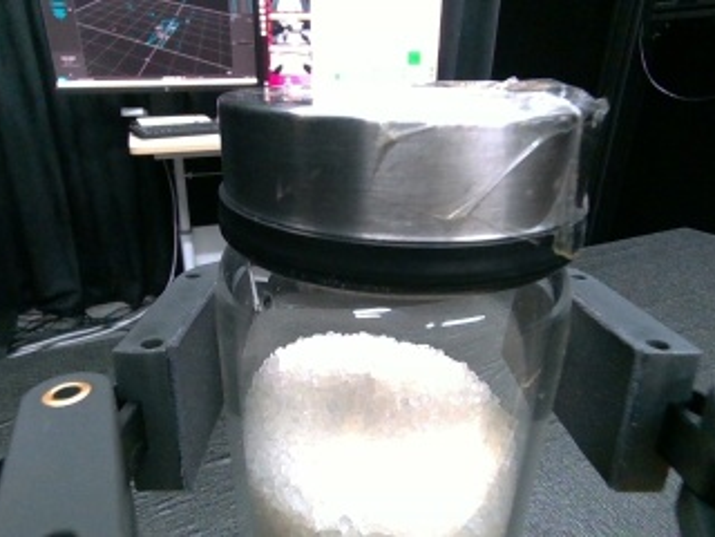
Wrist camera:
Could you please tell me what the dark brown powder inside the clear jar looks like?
The jar's contents are actually white and grainy, not a dark brown powder.
Estimate depth: the metal lid @ column 403, row 168.
6cm.
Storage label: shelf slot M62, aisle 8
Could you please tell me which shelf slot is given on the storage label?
The shelf slot on the label is M62.
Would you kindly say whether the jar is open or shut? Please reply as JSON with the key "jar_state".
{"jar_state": "shut"}
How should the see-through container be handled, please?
Grip gently and keep it upright.
